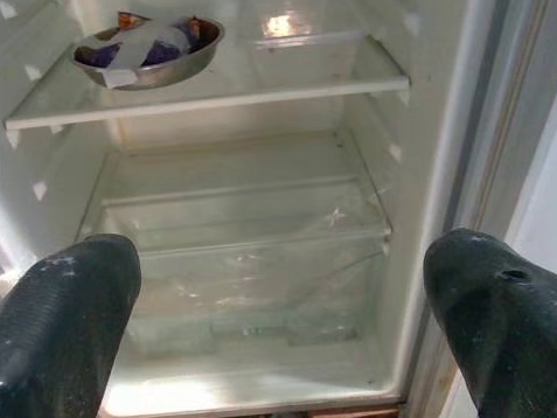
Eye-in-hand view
closer to viewer the metal bowl seen at (148,49) vs the surface at (440,283): the surface at (440,283)
the surface at (390,417) distance to camera: 26.4 inches
camera-to-surface at (327,176) distance: 27.3 inches
the surface at (458,47) distance from lens: 14.4 inches
the surface at (427,54) camera range: 16.4 inches
camera-to-surface at (465,160) distance: 15.6 inches
depth to the surface at (516,176): 14.3 inches
